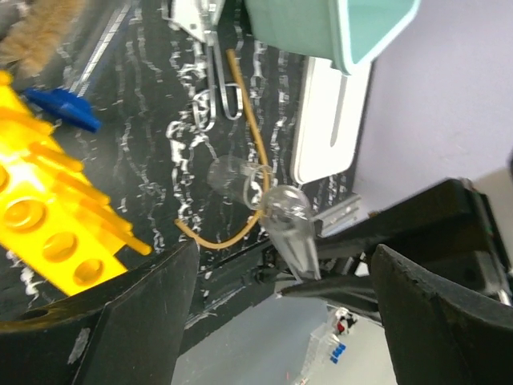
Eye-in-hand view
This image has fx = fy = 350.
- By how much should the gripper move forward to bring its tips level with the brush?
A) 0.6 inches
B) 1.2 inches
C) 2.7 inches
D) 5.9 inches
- D
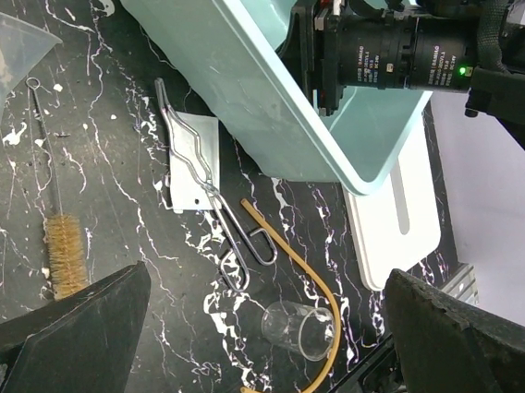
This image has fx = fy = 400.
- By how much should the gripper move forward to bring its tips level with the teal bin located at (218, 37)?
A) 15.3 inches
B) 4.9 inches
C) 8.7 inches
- C
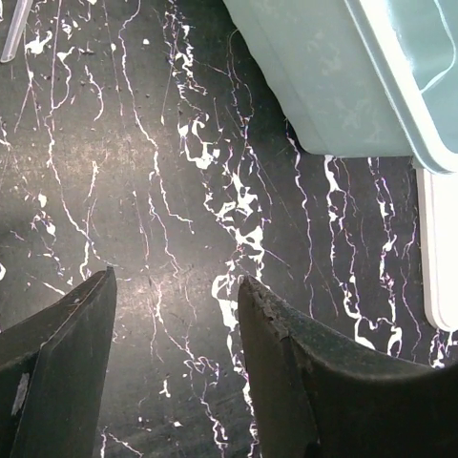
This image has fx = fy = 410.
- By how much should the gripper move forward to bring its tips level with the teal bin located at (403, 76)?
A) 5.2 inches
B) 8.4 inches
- A
